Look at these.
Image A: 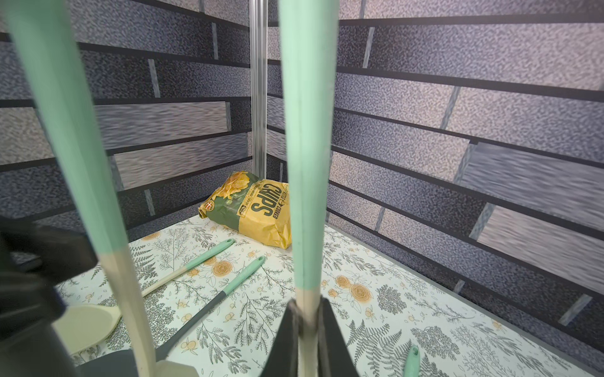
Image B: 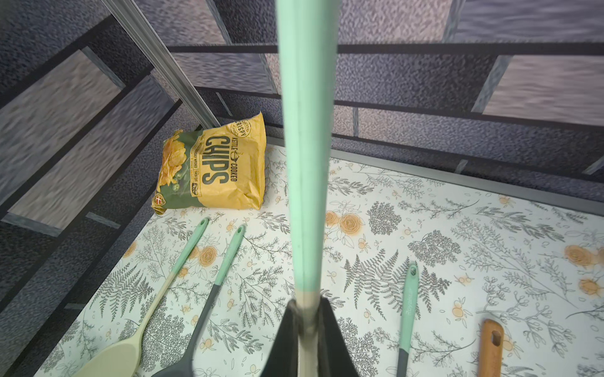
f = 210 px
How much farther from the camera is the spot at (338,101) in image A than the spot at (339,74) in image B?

16.6 centimetres

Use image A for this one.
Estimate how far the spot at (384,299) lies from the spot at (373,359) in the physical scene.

around 11.5 centimetres

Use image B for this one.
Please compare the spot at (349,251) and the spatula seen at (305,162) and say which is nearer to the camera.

the spatula seen at (305,162)

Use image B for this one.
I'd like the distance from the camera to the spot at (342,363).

around 6.2 centimetres

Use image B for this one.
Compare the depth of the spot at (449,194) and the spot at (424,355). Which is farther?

the spot at (449,194)

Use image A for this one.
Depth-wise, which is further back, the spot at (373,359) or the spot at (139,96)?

the spot at (139,96)

